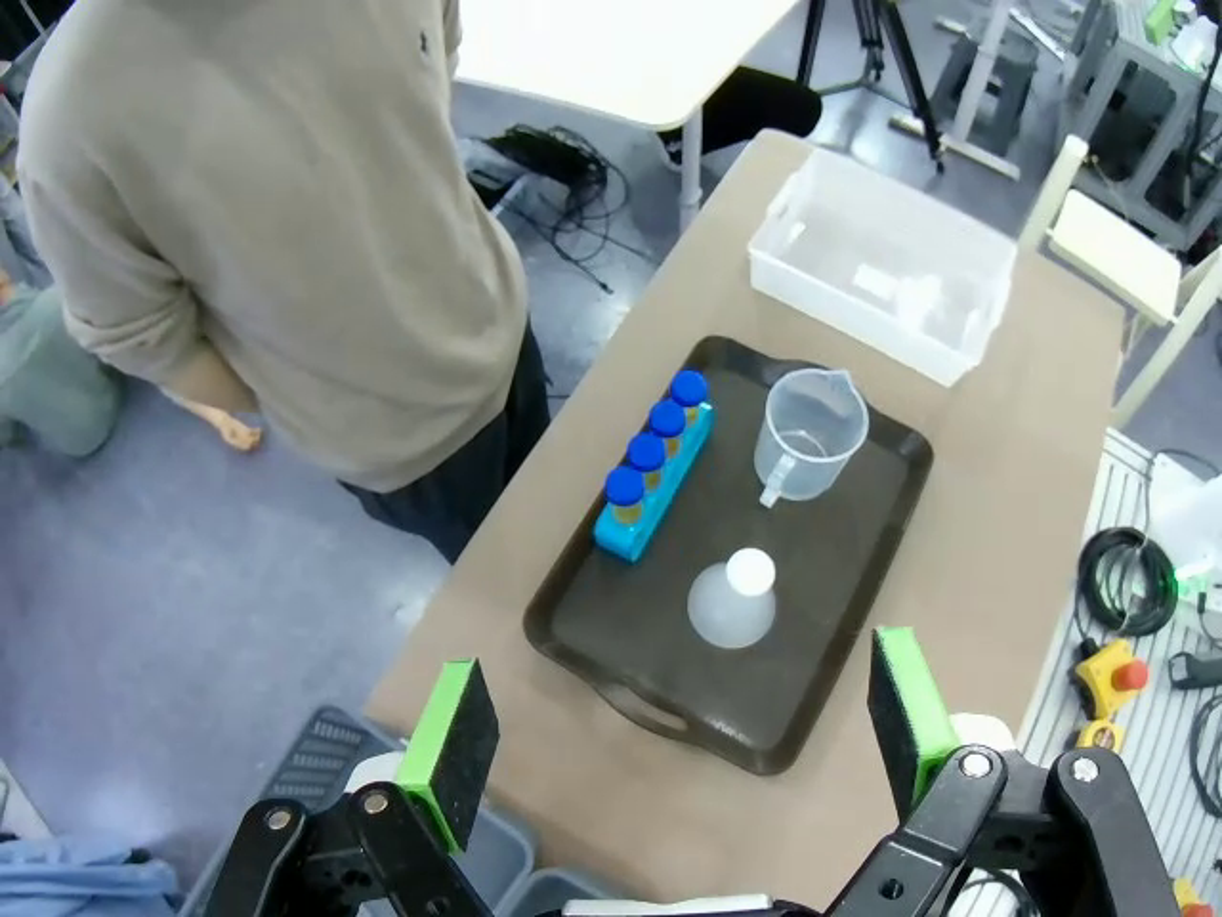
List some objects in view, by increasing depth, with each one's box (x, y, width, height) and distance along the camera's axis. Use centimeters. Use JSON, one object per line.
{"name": "white plastic bottle", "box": [687, 548, 88, 102], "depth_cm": 55.7}
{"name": "gray plastic basket", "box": [179, 707, 358, 210], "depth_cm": 57.3}
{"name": "blue tube rack", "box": [594, 403, 122, 161], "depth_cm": 63.8}
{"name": "dark brown tray", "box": [525, 336, 409, 438], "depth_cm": 65.8}
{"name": "clear plastic measuring cup", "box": [754, 369, 115, 139], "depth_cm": 69.0}
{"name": "black coiled cable", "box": [1077, 527, 101, 109], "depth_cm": 76.1}
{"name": "clear plastic bin", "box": [748, 147, 268, 239], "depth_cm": 82.8}
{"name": "white chair", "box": [1018, 136, 204, 292], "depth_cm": 109.4}

